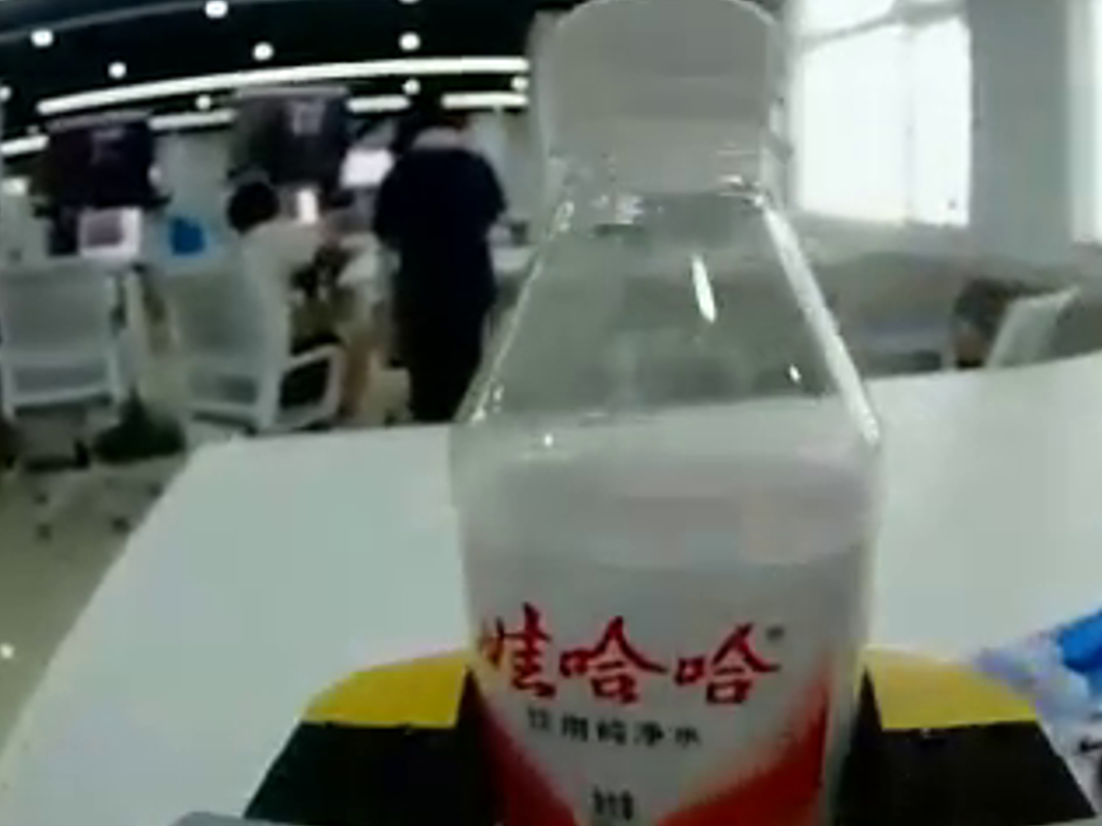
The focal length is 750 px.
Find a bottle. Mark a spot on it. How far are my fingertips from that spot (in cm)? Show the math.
Where the fingertips would meet: at (645, 628), depth ≈ 12.4 cm
Bottle: at (666, 442), depth ≈ 7.8 cm
Forward = object depth - fingertip depth = 7.8 - 12.4 = -4.6 cm
Right of the fingertips ≈ 0.3 cm
Down from the fingertips ≈ -4.0 cm
Total distance = √(forward² + right² + down²) = √((-4.6)² + 0.3² + (-4.0)²) = 6.1 cm
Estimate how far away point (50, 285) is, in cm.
194.5
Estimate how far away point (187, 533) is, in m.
0.68
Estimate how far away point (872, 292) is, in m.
2.79
